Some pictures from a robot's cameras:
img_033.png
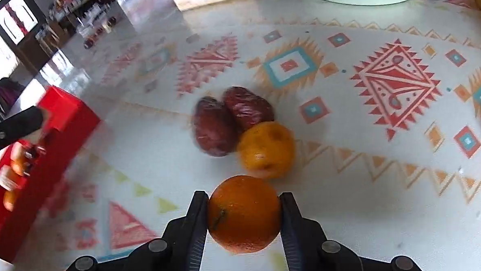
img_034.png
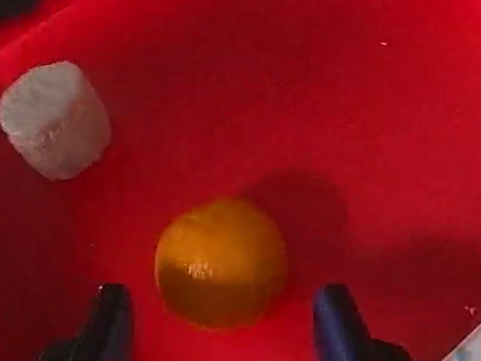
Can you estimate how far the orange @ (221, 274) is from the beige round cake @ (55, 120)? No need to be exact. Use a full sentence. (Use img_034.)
Taking depth into account, the beige round cake @ (55, 120) and the orange @ (221, 274) are 0.08 metres apart.
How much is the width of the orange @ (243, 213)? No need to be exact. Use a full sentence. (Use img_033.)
To fit around the orange @ (243, 213), the fingers should spread 0.03 metres.
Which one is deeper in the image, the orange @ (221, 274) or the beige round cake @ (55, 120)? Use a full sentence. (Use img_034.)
Looking at the beige round cake @ (55, 120) and the orange @ (221, 274), the one further back is the beige round cake.
